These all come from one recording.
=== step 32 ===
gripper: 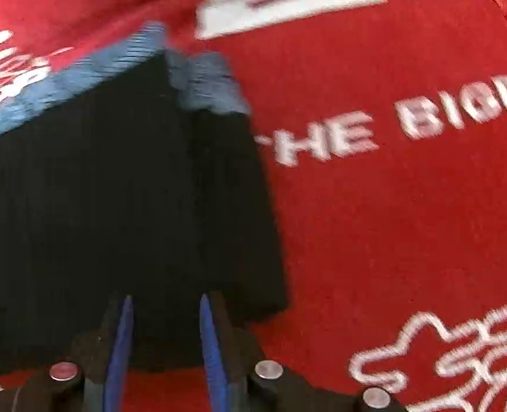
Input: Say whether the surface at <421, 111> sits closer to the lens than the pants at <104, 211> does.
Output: No
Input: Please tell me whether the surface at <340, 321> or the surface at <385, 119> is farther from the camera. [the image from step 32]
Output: Comparing how far the surface at <340, 321> and the surface at <385, 119> are from the camera, the farther is the surface at <385, 119>.
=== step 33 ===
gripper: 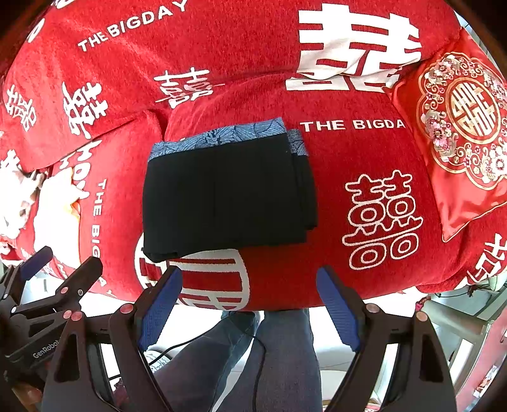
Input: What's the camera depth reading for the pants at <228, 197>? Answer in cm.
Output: The pants at <228, 197> sits 28.0 centimetres from the camera.
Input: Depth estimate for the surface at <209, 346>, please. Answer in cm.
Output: The surface at <209, 346> sits 40.6 centimetres from the camera.
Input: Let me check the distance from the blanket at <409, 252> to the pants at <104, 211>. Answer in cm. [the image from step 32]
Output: The segment joining the blanket at <409, 252> and the pants at <104, 211> has a length of 17.0 centimetres.
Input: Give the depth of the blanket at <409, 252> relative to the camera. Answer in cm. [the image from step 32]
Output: The camera sees the blanket at <409, 252> at a depth of 19.6 centimetres.
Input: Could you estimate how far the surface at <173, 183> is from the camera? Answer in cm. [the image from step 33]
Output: The camera sees the surface at <173, 183> at a depth of 29.9 centimetres.
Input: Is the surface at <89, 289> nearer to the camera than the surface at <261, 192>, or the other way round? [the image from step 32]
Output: Comparing the surface at <261, 192> and the surface at <89, 289>, the smaller distance from the camera belongs to the surface at <89, 289>.
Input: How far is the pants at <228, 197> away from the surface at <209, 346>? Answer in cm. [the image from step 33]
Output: The distance of the pants at <228, 197> from the surface at <209, 346> is about 38.2 centimetres.
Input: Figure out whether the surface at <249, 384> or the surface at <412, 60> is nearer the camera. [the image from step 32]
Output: Weighing the surface at <412, 60> against the surface at <249, 384> for camera distance, the nearer is the surface at <249, 384>.
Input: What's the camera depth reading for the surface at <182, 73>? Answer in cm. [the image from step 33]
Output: The estimated depth of the surface at <182, 73> from the camera is 35.6 centimetres.
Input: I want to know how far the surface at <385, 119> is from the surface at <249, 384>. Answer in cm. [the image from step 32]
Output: Measured point to point, the surface at <385, 119> and the surface at <249, 384> are 19.7 centimetres apart.
